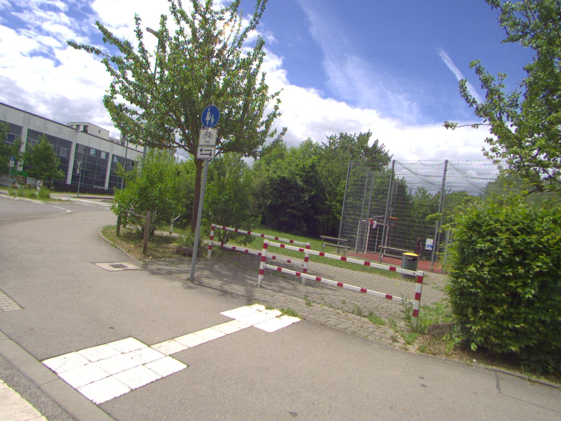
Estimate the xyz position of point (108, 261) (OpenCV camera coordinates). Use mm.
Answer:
(-3693, 1043, 7253)

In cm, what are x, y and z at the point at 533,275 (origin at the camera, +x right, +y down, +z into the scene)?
(287, 71, 401)

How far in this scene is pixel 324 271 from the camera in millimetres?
10103

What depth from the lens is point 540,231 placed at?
13.5ft

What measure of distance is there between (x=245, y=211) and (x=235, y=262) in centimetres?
228

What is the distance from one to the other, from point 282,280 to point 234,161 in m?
21.8

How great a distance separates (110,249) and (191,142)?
3.51 metres

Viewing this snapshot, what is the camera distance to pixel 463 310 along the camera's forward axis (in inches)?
178

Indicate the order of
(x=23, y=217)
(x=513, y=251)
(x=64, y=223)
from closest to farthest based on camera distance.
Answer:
(x=513, y=251)
(x=64, y=223)
(x=23, y=217)

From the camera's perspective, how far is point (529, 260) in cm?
419

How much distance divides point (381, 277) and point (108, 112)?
8749 mm

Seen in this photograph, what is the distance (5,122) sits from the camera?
43047 millimetres

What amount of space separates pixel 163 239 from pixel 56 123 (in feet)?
166

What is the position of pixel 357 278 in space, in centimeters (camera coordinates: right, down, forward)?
(216, 185, 983)

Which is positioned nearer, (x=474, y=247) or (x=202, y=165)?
(x=474, y=247)

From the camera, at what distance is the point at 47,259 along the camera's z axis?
21.3ft

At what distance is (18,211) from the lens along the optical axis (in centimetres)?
1530

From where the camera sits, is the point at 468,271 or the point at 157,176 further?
the point at 157,176

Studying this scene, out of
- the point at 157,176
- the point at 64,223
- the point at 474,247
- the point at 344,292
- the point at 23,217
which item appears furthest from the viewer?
the point at 23,217

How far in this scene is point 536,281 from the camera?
4.00 metres

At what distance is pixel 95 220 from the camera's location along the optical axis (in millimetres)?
14416

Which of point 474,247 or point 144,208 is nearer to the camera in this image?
point 474,247

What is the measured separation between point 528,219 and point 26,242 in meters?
9.27
